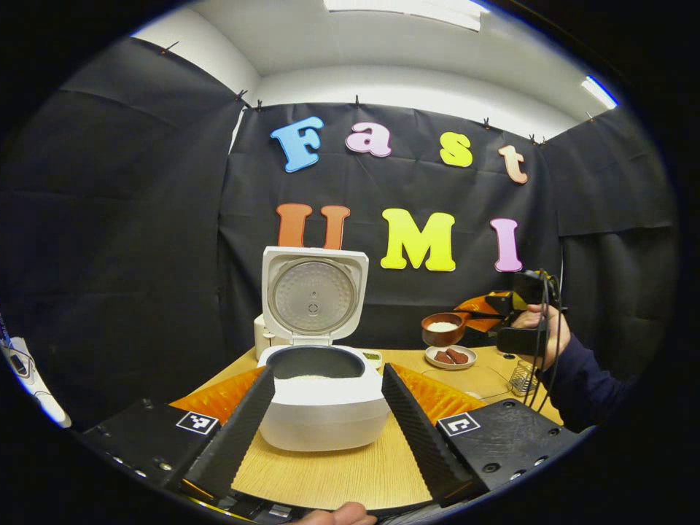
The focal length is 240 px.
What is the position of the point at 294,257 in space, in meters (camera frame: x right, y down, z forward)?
(-0.115, -0.011, 0.475)

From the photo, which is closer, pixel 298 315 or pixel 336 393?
pixel 336 393

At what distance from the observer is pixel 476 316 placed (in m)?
0.347

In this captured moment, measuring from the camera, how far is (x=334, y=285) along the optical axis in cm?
50.3

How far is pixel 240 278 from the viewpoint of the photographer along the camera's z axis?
0.945 metres

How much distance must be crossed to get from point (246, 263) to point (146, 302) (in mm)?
477

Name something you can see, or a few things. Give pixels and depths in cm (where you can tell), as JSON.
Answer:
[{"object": "wire holder", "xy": [520, 377]}, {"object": "wooden spoon", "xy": [442, 329], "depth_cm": 37.9}, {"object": "white rice cooker", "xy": [323, 408], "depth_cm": 23.6}]

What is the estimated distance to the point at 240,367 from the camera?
0.567m

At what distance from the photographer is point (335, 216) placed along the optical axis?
993mm

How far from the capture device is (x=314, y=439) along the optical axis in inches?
9.51

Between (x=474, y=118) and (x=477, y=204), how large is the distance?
27.62 inches

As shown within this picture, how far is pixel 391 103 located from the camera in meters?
1.007

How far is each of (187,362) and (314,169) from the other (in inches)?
44.09

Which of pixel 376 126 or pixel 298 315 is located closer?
pixel 298 315

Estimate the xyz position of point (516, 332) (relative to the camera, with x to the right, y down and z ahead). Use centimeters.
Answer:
(18.2, 8.4, 19.4)

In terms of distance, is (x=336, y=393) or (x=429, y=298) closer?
(x=336, y=393)

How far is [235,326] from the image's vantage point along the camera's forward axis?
3.073 feet

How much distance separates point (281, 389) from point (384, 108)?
54.81 inches
